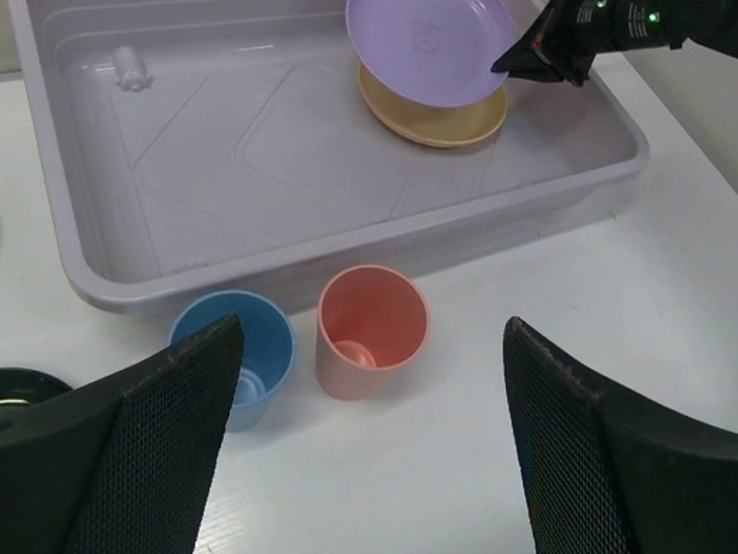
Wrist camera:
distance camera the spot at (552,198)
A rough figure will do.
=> 0.56 m
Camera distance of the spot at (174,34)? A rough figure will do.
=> 0.65 m
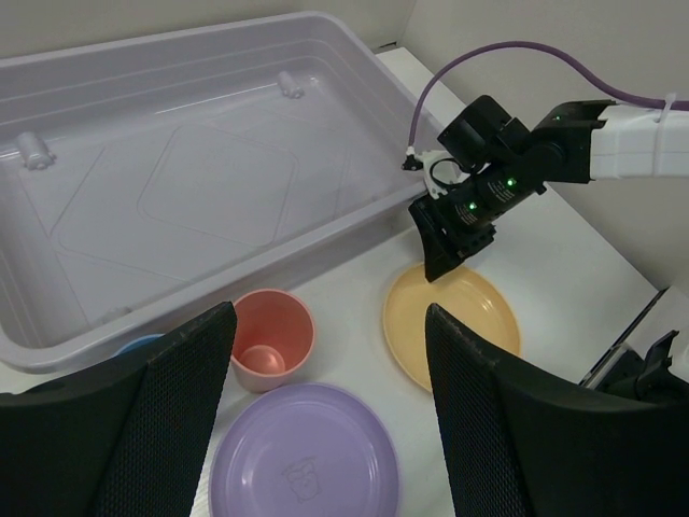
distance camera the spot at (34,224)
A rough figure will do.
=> 0.51 m
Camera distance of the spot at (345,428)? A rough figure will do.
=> 0.48 m
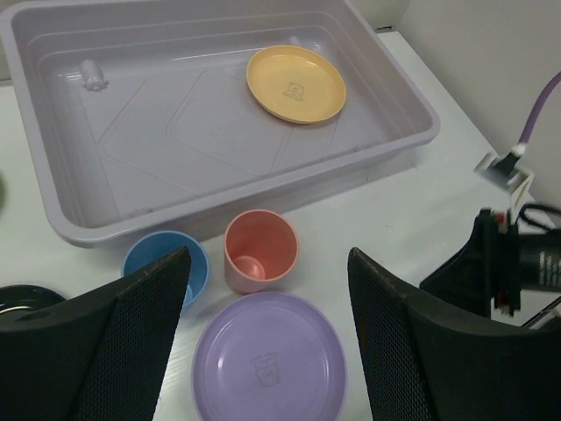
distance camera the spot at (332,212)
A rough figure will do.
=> 0.58 m
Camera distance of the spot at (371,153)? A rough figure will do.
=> 0.51 m
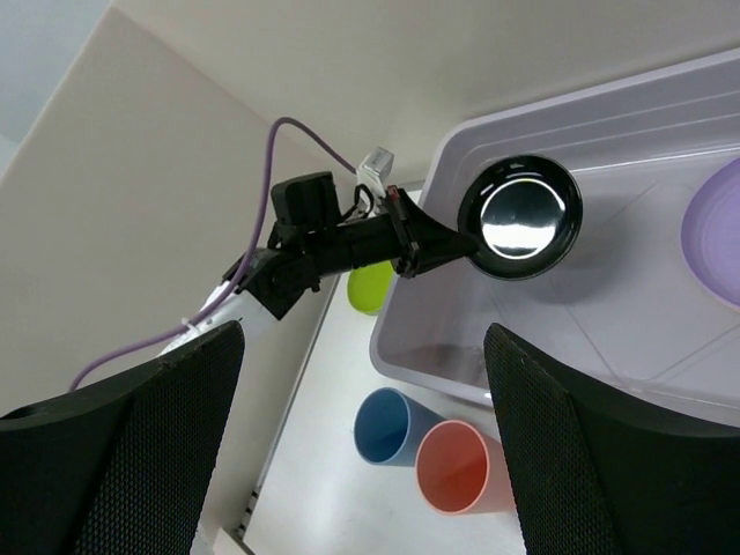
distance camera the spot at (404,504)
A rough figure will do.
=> 0.60 m
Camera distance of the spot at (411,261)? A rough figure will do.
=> 0.53 m
